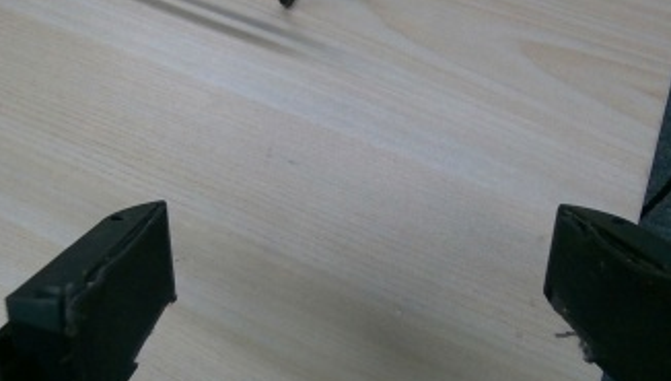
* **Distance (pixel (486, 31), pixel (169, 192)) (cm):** 14.4
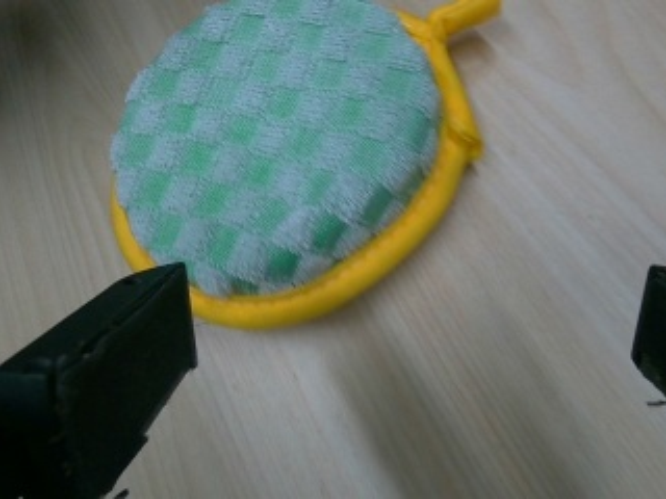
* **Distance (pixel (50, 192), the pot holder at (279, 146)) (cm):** 11.2
